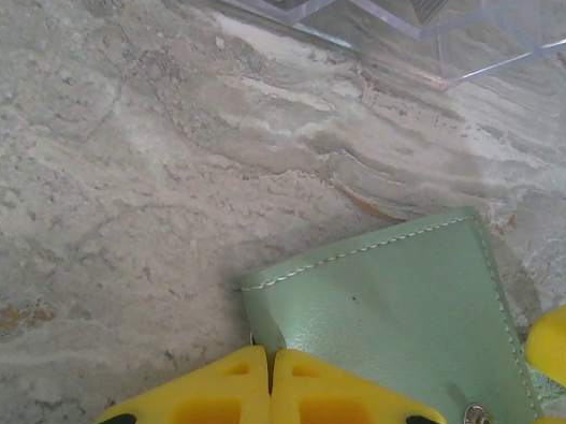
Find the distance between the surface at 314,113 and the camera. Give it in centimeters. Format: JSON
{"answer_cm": 11.5}

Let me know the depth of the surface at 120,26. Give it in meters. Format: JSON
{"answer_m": 0.093}

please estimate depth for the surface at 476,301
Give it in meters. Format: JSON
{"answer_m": 0.114}

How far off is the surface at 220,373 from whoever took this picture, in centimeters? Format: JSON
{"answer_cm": 7.7}

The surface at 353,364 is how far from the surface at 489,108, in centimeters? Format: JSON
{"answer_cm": 10.9}

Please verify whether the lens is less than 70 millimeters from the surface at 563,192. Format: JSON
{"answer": false}

